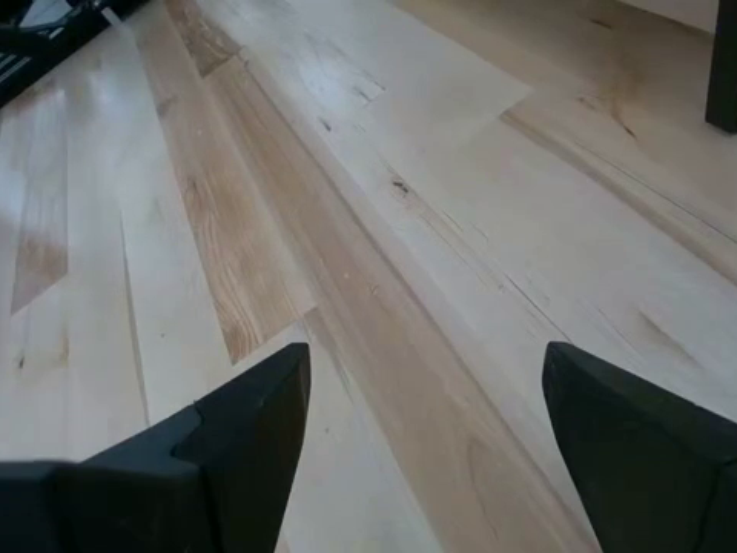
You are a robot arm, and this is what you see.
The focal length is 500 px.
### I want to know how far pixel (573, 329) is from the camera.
Estimated at 15.4 cm.

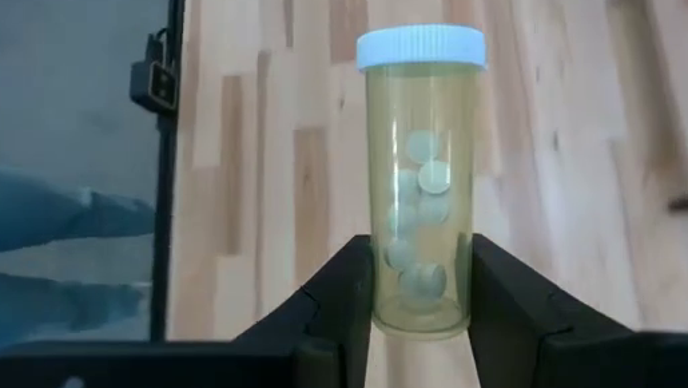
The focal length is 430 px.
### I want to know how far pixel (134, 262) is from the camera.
Estimated at 143.5 cm.

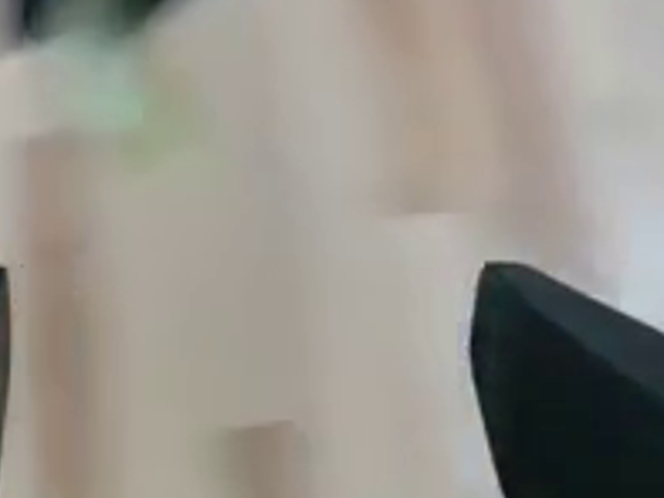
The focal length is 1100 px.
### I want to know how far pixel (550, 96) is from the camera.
Estimated at 50.6 cm.

